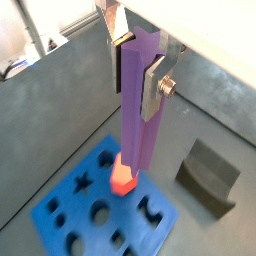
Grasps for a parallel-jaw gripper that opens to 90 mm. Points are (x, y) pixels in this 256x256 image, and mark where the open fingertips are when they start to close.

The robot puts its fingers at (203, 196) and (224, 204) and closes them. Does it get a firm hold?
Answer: No

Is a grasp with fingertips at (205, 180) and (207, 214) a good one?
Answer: Yes

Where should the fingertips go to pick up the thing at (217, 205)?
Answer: [[195, 204], [205, 181]]

